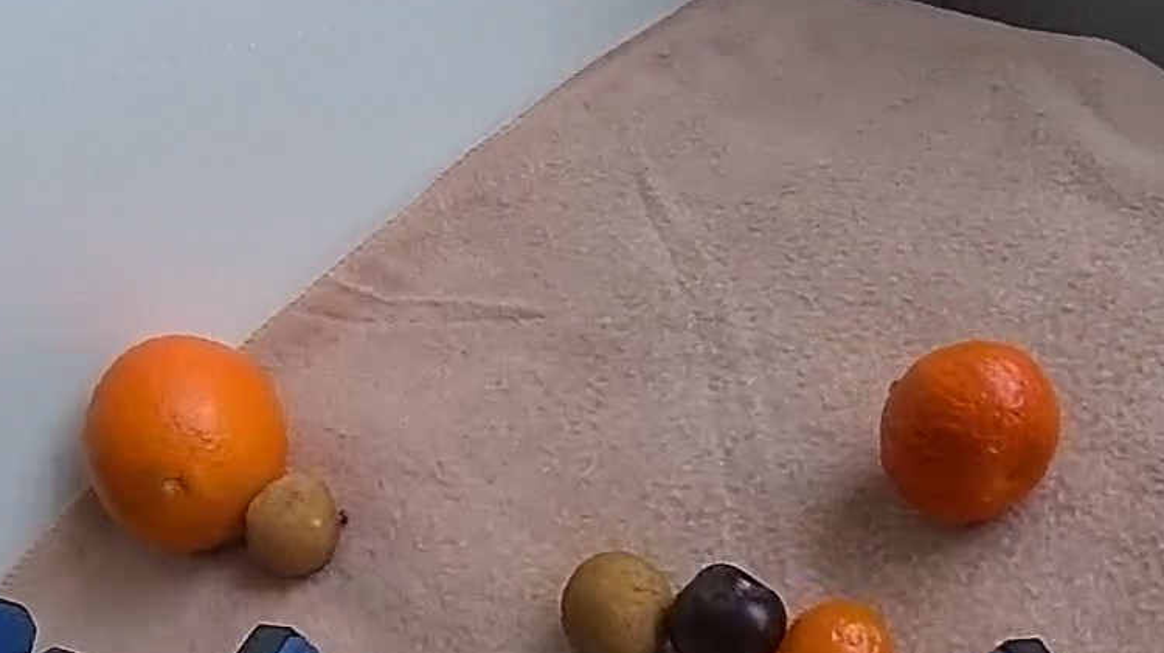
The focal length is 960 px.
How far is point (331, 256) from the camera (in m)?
0.33
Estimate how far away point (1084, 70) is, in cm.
28.9
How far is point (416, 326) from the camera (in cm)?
31.0
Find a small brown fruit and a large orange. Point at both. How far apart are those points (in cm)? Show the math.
Small brown fruit: pixel (292, 526), depth ≈ 24.5 cm
Large orange: pixel (180, 436), depth ≈ 24.2 cm
Gap across the image ≈ 4.1 cm
Depth gap = 24.5 - 24.2 = 0.3 cm
Total distance = √(gap across the image² + depth gap²) = √(4.1² + 0.3²) = 4.1 cm
